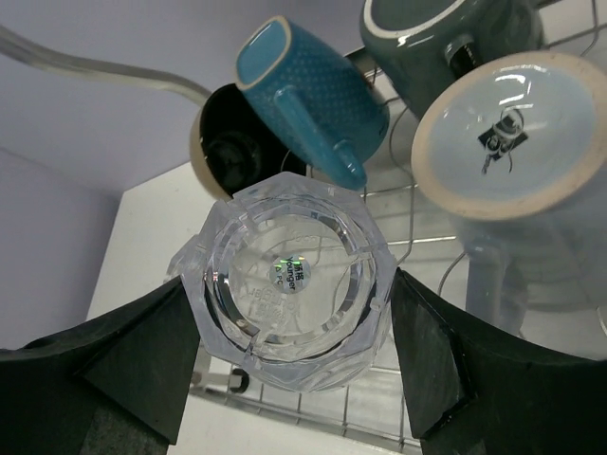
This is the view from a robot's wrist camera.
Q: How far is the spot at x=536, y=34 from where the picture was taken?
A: 19.9 cm
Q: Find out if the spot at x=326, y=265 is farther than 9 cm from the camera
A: Yes
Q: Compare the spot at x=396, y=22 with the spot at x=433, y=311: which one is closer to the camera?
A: The spot at x=433, y=311
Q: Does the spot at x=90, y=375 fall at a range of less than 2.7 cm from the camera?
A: No
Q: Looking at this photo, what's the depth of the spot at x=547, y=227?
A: 12.5 cm
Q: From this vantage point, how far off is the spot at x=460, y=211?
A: 13.0 cm
